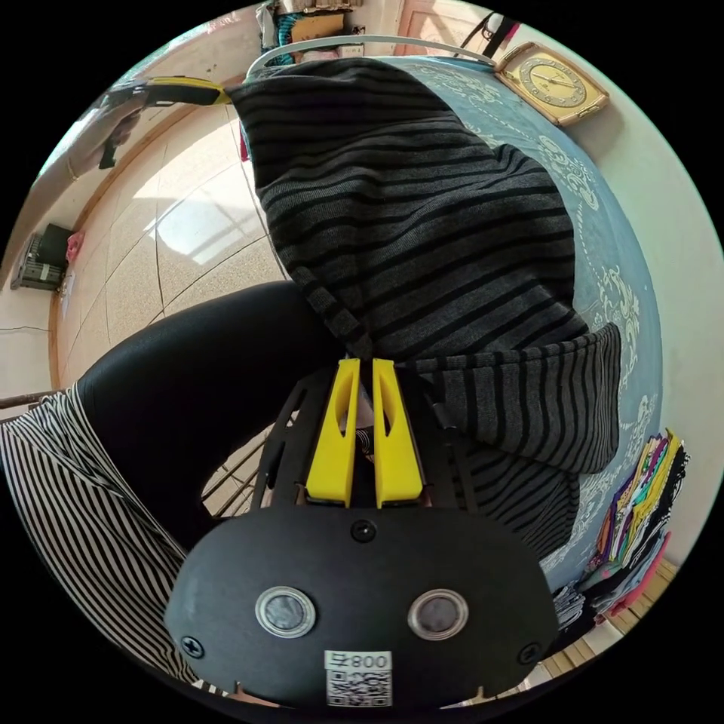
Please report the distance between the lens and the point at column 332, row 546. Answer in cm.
4.1cm
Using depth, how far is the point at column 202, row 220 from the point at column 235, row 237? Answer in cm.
27.5cm
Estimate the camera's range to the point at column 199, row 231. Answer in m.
0.712m
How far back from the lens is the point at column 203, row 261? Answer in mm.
734mm
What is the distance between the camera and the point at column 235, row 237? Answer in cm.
73.7cm
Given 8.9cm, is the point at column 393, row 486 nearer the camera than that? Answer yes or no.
yes
